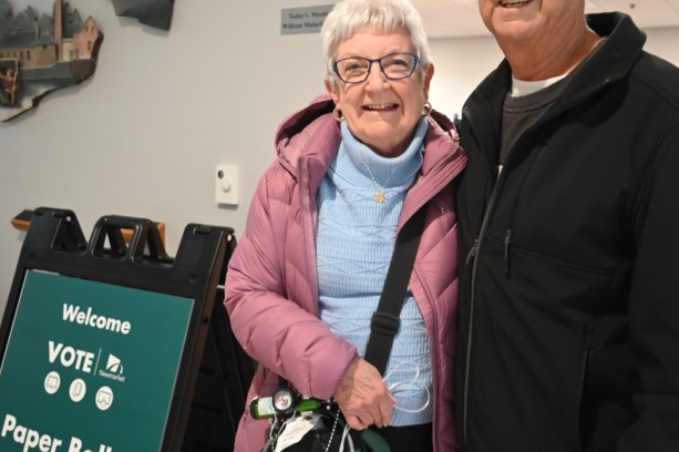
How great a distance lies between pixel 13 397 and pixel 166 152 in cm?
97

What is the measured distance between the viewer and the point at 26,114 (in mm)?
2797

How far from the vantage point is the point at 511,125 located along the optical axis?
1.15 metres

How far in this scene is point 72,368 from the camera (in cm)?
191

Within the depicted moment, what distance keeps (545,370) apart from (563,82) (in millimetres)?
443

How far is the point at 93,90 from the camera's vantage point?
2582 millimetres

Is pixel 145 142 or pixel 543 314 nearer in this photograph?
pixel 543 314

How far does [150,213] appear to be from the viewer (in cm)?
250

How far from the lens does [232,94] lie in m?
2.27

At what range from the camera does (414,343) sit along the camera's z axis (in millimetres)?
1243

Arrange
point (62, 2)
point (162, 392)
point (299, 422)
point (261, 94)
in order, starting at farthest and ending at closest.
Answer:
point (62, 2), point (261, 94), point (162, 392), point (299, 422)

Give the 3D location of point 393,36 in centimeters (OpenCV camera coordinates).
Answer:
(10, -35, 124)

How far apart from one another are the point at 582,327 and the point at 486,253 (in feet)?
0.60

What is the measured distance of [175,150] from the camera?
2.42m

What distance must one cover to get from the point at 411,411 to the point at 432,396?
0.16 ft

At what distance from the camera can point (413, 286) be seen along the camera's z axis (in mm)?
1218

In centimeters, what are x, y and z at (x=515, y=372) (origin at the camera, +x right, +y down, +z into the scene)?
(27, 23, 105)

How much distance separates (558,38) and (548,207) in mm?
271

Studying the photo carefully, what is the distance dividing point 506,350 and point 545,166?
0.29 metres

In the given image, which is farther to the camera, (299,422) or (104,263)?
(104,263)

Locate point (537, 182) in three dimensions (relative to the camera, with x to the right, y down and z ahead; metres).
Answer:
(0.30, -0.07, 1.02)

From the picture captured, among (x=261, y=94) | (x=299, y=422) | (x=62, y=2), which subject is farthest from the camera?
(x=62, y=2)
